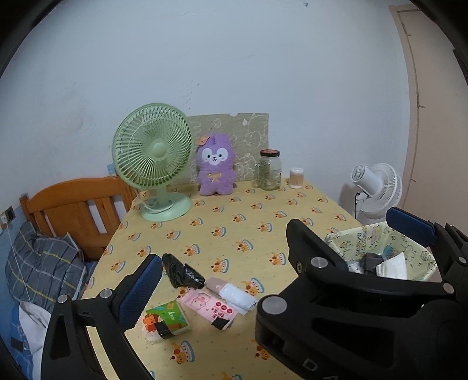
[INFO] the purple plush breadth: 4.9 inches.
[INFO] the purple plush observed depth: 23.7 inches.
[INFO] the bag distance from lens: 10.5 inches.
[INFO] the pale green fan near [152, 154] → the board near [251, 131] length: 16.7 inches.
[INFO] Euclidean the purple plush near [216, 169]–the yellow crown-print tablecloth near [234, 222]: 8.4 inches.
